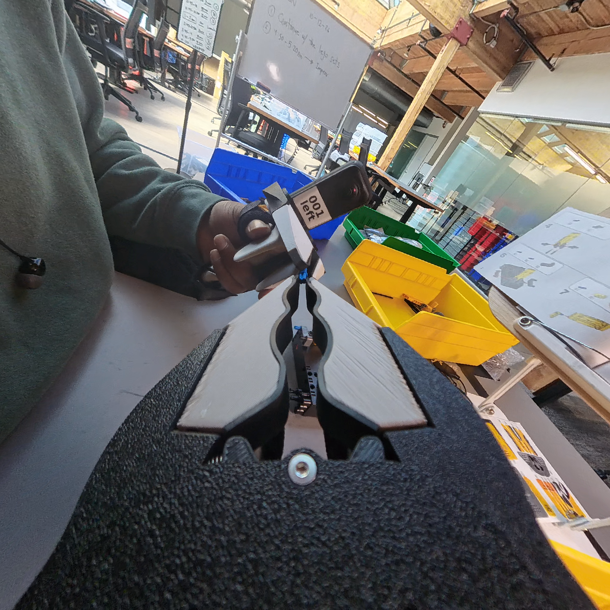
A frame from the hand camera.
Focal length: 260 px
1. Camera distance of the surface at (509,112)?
433.1 cm
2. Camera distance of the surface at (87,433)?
18.2 cm
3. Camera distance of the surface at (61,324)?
19.7 cm
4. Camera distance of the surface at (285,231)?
17.3 cm
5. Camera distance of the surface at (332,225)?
66.0 cm
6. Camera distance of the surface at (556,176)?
374.9 cm
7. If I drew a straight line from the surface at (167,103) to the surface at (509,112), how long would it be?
575.2 cm
